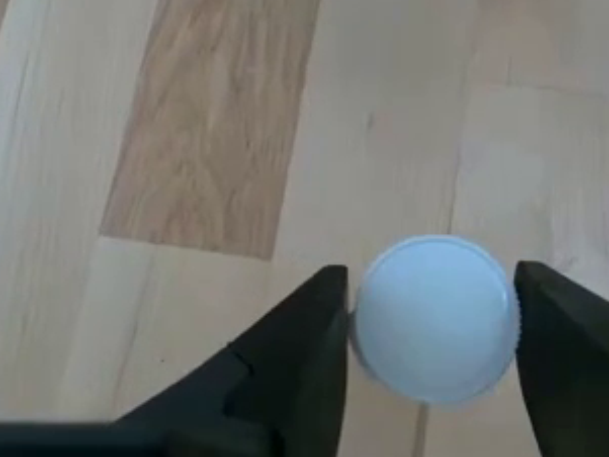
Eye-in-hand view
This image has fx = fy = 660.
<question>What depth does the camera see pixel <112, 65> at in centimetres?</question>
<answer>18.6 centimetres</answer>
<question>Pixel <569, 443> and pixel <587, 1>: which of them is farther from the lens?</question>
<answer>pixel <587, 1></answer>
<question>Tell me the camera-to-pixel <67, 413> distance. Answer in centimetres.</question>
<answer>17.0 centimetres</answer>
